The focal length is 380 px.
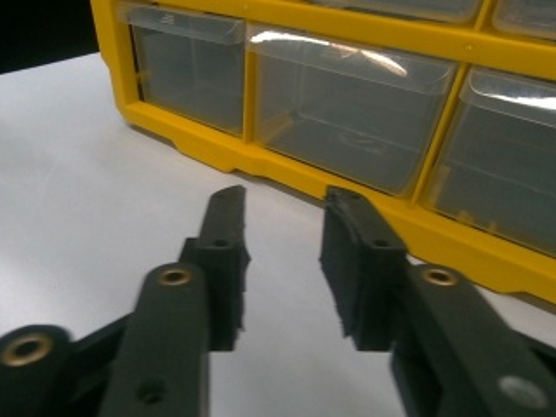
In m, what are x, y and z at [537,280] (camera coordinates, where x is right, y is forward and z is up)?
(0.128, 0.194, -0.036)

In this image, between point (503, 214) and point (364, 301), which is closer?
point (364, 301)

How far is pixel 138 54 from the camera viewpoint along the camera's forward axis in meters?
0.293

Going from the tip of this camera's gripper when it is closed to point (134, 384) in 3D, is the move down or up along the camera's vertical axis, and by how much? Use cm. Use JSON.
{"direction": "down", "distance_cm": 1.7}

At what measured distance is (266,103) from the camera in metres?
0.249

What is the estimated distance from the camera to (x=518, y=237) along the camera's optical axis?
0.203m

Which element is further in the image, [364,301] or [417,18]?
[417,18]

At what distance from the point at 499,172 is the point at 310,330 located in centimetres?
12.2

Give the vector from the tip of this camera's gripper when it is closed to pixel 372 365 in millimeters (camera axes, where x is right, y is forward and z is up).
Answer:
(40, 58, -64)

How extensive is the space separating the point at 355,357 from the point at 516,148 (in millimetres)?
123

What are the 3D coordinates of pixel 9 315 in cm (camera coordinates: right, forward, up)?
(-12.8, 17.1, -5.1)

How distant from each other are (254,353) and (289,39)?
0.163 metres

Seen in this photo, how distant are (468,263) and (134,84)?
0.278 m

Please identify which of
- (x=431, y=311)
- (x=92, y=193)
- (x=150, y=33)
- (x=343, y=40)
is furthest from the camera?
(x=150, y=33)

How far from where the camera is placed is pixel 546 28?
15.4 cm

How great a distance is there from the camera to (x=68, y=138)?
308 millimetres

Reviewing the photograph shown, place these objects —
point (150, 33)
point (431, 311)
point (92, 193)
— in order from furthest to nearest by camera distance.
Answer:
1. point (150, 33)
2. point (92, 193)
3. point (431, 311)

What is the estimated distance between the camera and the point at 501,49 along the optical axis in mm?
160

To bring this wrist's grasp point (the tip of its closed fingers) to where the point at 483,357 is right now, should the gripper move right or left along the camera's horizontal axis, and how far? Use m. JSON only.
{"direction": "right", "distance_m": 0.027}

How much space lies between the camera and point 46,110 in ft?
1.135

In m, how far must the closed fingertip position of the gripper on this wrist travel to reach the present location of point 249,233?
0.122

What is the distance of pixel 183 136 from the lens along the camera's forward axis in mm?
289

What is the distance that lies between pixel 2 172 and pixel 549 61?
0.325 metres

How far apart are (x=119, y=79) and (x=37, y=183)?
0.108 metres

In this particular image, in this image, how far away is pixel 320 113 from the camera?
23.3cm

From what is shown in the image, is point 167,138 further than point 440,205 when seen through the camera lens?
Yes

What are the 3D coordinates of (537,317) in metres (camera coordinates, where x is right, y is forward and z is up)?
(0.132, 0.200, -0.055)
